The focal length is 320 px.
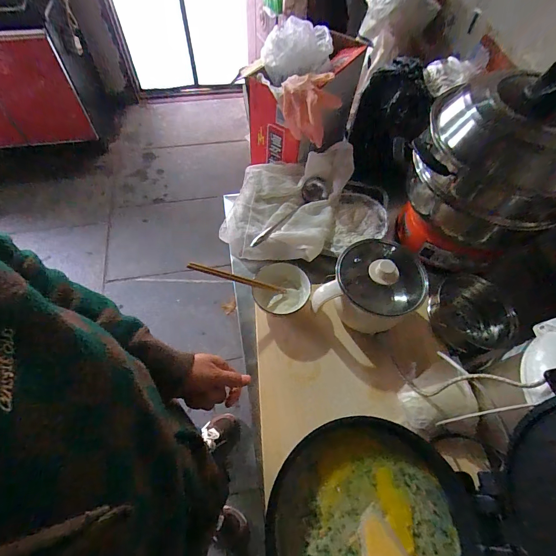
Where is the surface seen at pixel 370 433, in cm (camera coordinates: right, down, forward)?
(15.3, 25.8, 53.6)

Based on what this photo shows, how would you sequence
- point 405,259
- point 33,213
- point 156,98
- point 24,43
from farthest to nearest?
point 156,98 > point 33,213 > point 24,43 > point 405,259

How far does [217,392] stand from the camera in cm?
44.7

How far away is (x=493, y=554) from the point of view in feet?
1.42

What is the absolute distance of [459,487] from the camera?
0.49 metres

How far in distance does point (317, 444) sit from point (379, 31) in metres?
1.21

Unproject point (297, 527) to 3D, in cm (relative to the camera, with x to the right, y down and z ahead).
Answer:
(2.8, 36.6, 47.3)

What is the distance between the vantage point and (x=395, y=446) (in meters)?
0.53

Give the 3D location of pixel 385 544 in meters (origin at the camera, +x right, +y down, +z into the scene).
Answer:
(0.154, 0.383, 0.464)

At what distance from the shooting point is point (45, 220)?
1715 millimetres

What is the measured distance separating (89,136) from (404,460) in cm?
212.7

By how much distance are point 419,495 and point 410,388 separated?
6.46 inches

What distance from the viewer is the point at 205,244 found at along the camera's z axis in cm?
163.6

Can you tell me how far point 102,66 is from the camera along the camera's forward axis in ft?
6.24

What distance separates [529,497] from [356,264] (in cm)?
41.2

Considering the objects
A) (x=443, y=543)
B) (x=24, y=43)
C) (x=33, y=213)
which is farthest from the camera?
(x=33, y=213)

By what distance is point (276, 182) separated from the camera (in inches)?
32.63

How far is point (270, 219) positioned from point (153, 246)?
41.52 inches

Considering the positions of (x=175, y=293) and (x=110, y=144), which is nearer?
(x=175, y=293)

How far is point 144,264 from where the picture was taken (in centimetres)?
161.7

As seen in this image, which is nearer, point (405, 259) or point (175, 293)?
point (405, 259)

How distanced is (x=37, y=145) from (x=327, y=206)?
179.7 centimetres

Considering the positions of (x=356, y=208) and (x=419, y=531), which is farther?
(x=356, y=208)
